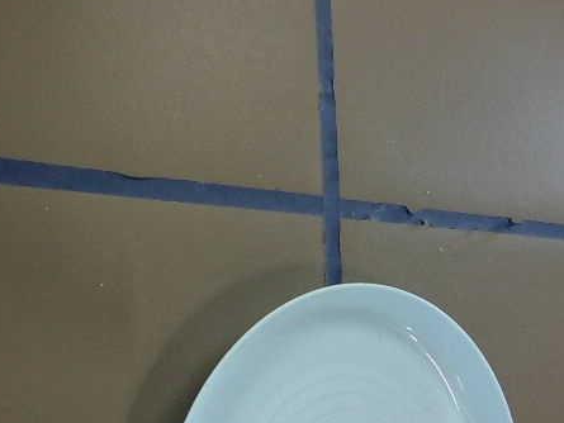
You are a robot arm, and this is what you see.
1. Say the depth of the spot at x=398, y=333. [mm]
Around 284mm.
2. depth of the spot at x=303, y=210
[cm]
Around 27.7cm.
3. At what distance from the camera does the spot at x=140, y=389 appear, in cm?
Around 22.6cm.
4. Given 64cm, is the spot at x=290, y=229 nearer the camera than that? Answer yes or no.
Yes.
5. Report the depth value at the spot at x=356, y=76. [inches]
Around 12.1in.
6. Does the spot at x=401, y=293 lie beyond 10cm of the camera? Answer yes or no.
Yes.
